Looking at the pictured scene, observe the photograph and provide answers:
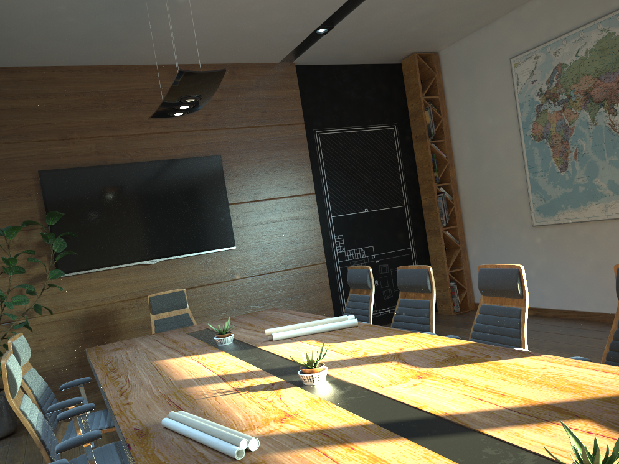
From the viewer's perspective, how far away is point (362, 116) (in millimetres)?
7867

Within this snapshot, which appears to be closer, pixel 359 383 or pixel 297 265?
pixel 359 383

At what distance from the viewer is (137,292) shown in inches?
249

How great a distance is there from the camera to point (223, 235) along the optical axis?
6.74 meters

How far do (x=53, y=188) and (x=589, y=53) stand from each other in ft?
19.2

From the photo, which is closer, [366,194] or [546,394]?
[546,394]

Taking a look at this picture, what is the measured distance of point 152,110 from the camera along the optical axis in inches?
257

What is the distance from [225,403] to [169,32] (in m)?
4.40

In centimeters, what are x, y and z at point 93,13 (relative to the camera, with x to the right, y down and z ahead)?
(-192, -194, 501)

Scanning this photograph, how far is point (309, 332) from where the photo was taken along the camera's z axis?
378 centimetres

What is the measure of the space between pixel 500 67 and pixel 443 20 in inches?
38.5

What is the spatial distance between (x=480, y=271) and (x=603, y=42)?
3564mm

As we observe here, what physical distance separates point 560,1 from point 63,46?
525 cm

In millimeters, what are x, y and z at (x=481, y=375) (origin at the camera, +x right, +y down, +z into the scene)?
(728, 610, 2308)

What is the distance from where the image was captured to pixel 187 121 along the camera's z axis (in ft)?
22.0

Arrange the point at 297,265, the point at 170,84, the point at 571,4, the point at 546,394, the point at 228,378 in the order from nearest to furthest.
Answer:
the point at 546,394 → the point at 228,378 → the point at 571,4 → the point at 170,84 → the point at 297,265

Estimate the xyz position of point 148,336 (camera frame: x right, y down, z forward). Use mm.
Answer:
(-1431, 933, 4869)

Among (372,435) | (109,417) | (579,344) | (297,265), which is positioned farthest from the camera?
(297,265)

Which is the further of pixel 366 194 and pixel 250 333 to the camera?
pixel 366 194

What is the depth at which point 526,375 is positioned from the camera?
7.28 ft

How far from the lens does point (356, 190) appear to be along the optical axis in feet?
25.5

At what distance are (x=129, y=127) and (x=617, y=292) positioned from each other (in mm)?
5369

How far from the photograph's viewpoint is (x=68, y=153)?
612 centimetres
